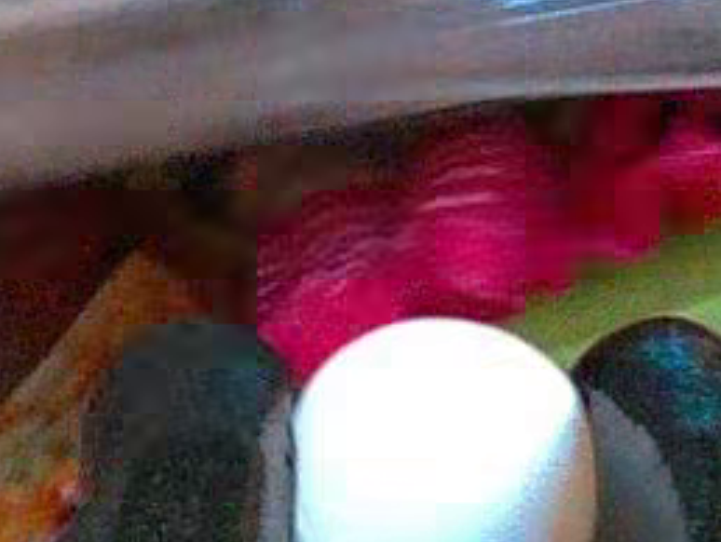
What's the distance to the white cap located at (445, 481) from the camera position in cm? 8.8
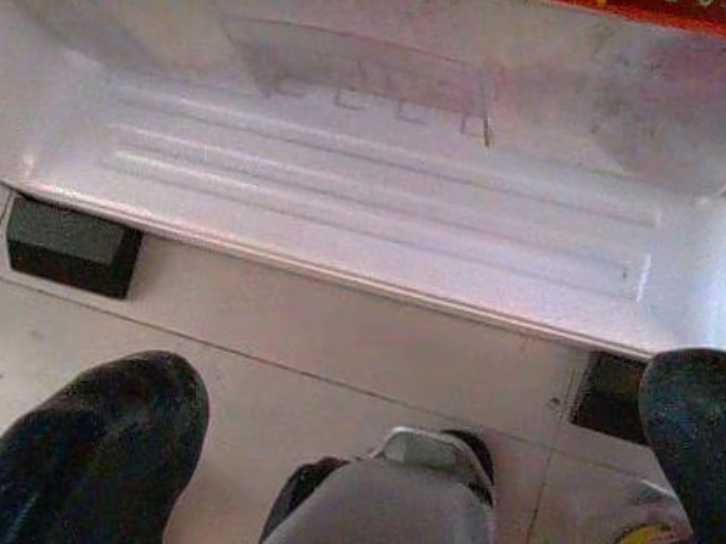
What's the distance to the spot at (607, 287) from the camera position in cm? 47.2
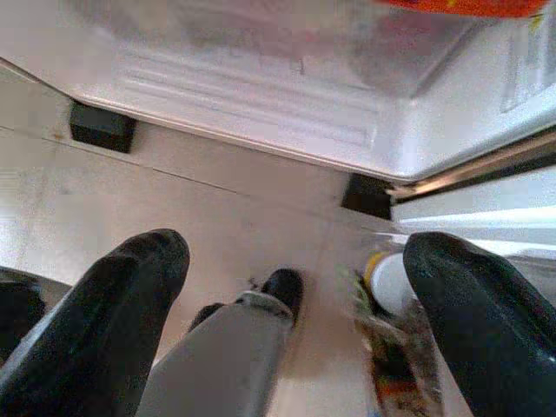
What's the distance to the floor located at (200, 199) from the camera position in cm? 66.3
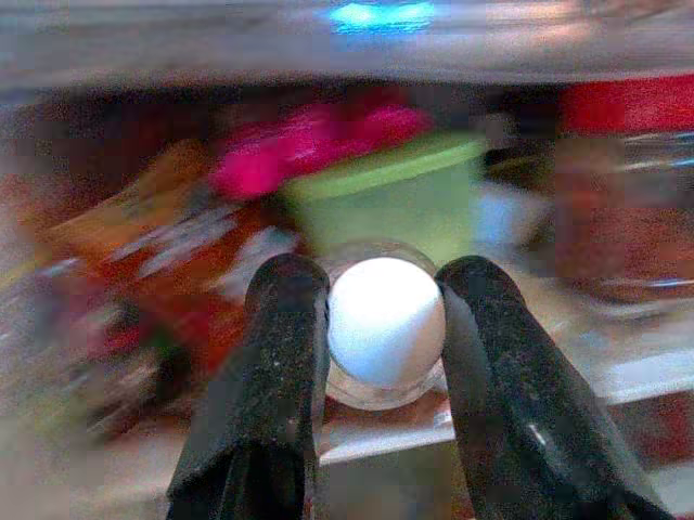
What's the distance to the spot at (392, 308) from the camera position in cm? 9.0
